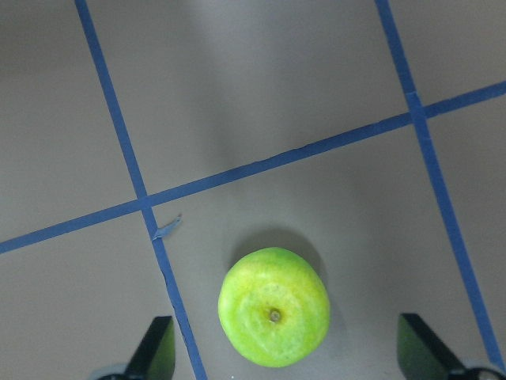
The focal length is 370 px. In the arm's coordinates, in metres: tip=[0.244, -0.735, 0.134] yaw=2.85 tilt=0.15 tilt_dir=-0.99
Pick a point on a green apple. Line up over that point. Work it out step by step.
Green apple: pixel (273, 302)
Where the gripper would land: (289, 273)
Gap right in the picture ≈ -0.010 m
Gap up in the picture ≈ -0.018 m
Picture right, in the arm's axes = (cos(yaw), sin(yaw)) = (cos(2.85), sin(2.85)) = (-0.958, 0.287)
Picture up, in the arm's axes = (-sin(yaw), cos(yaw)) = (-0.287, -0.958)
Move = gap right × picture right + gap up × picture up = -0.010 × (-0.958, 0.287) + (-0.018) × (-0.287, -0.958) = (0.015, 0.014) m
Goal = tip + move = (0.244, -0.735) + (0.015, 0.014) = (0.259, -0.721) m
Length of the move = √(0.015² + 0.014²) = 0.021 m
Already lined up (within 0.02 m)? 0.021 ≥ 0.02, so no
